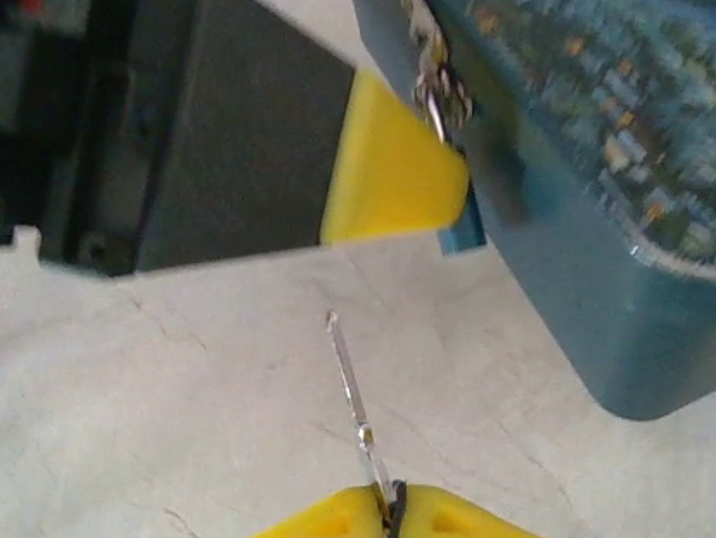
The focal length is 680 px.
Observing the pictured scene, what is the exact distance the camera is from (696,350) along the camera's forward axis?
0.405ft

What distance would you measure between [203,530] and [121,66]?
19.1cm

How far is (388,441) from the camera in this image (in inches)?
9.26

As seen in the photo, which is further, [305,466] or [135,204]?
[305,466]

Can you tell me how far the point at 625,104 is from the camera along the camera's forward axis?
0.117 meters

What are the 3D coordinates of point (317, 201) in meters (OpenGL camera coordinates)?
(-0.008, 0.013, -0.130)

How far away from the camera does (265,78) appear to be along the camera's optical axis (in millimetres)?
128

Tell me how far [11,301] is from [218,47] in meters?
0.299

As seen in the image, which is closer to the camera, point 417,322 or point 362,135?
point 362,135

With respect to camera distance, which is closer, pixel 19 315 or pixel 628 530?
pixel 628 530

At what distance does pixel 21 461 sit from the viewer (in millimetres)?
325

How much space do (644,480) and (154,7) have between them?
0.573 ft

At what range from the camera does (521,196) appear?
151 mm

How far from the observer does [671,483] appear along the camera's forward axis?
18.8cm

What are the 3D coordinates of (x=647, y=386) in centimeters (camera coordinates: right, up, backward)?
(6.3, -2.6, -14.6)

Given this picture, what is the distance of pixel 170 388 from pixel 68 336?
7.9 cm

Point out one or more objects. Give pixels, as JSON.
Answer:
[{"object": "thin silver key", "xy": [357, 400]}]

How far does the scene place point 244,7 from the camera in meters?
0.127
